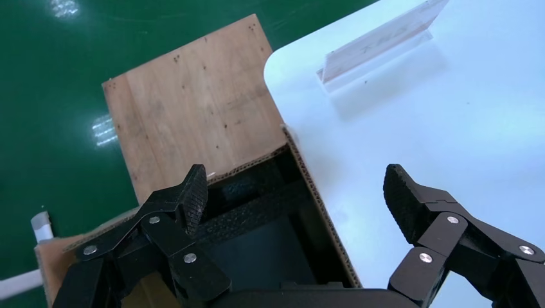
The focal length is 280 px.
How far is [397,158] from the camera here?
0.456 meters

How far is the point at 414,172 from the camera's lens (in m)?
0.452
